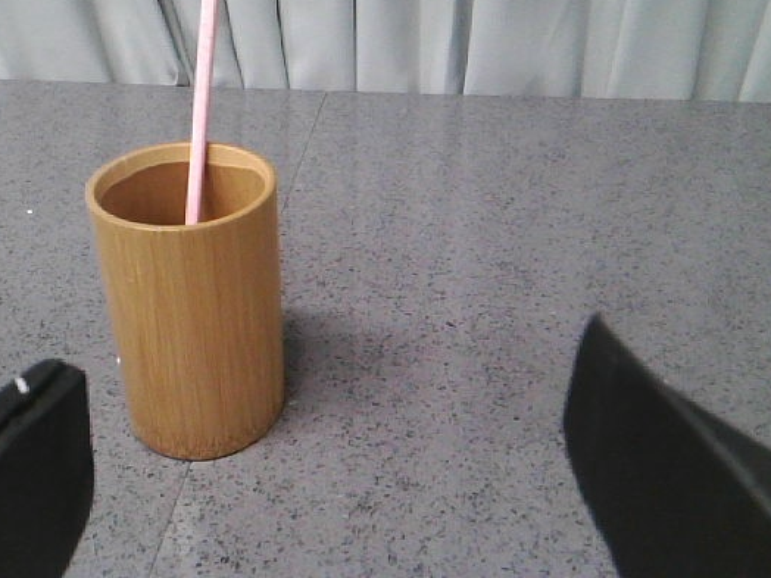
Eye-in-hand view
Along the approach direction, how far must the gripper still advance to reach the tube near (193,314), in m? Ignoring sideways offset, the tube near (193,314) is ahead of the fingertips along the gripper's axis by 0.167 metres.
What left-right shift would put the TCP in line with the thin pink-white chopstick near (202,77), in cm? The sideways correction needed to align the end effector with the thin pink-white chopstick near (202,77) is 5.2 centimetres left.
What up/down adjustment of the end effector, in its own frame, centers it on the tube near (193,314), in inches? The TCP, moving up or down in the gripper's frame to center on the tube near (193,314), needs to go 3.0 inches down.
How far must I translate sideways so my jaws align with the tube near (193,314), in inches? Measured left/right from the fingertips, the tube near (193,314) sits 2.0 inches left.
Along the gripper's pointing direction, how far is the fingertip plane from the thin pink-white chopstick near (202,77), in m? The remaining forward travel before the fingers are even with the thin pink-white chopstick near (202,77) is 0.226 metres.
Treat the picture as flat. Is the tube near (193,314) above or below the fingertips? In the picture, the tube near (193,314) is above the fingertips.
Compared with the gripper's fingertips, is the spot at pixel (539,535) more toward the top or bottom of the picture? The spot at pixel (539,535) is nearer the bottom of the picture than the gripper's fingertips.
